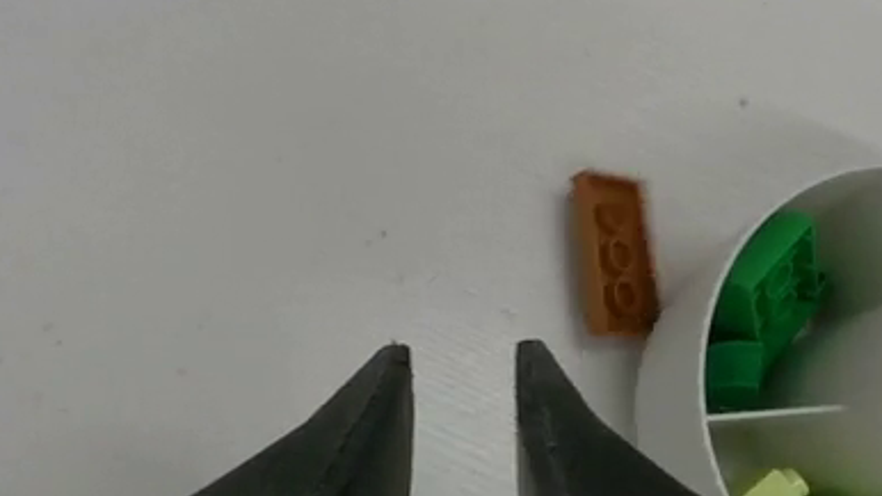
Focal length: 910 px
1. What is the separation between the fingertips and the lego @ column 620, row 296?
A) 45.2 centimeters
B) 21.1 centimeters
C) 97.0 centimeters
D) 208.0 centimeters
B
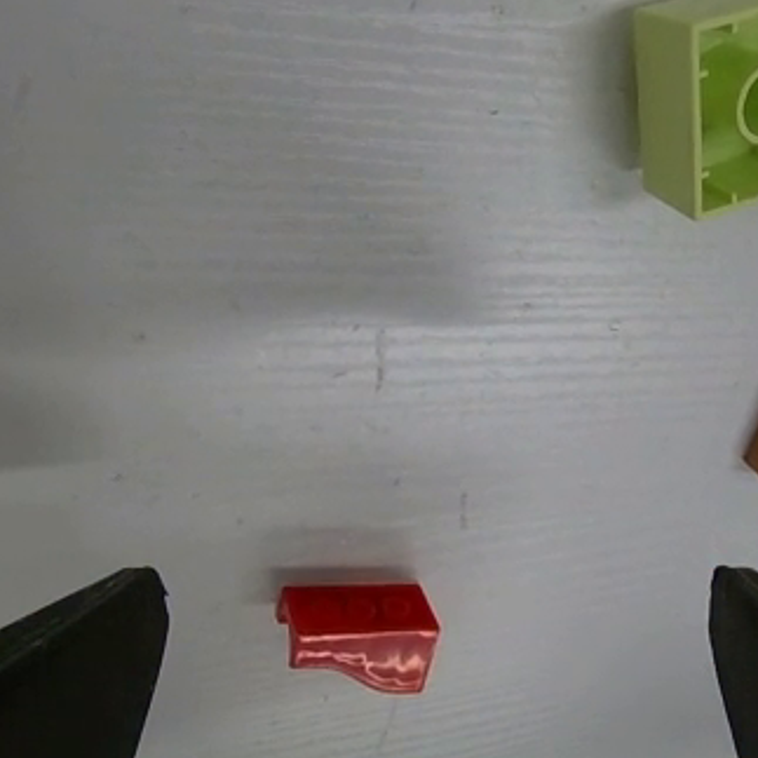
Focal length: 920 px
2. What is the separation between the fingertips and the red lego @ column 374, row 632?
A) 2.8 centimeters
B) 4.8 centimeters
B
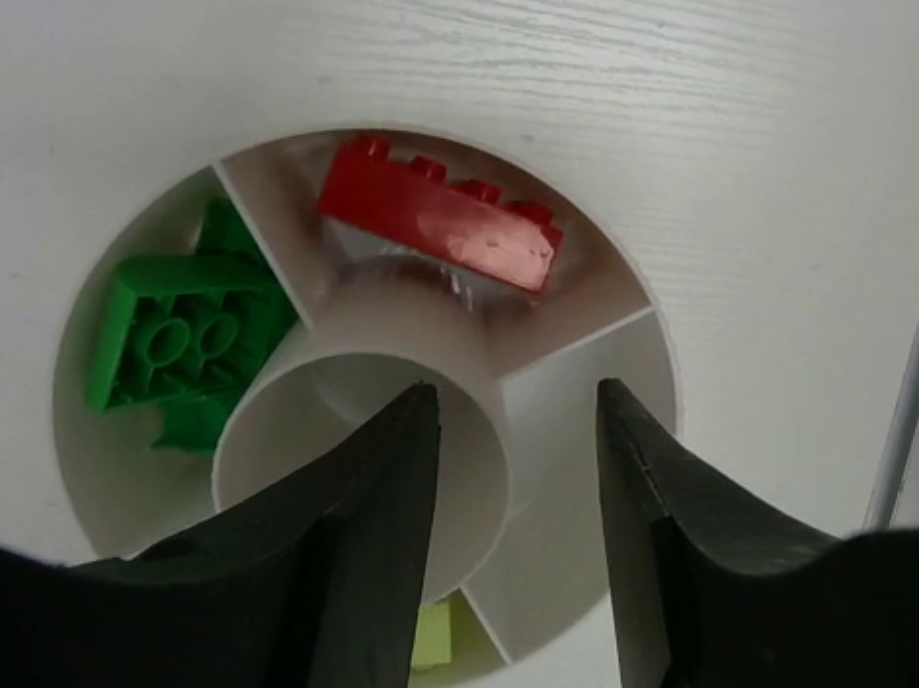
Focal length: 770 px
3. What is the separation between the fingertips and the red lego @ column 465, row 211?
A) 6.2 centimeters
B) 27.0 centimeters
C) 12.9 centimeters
A
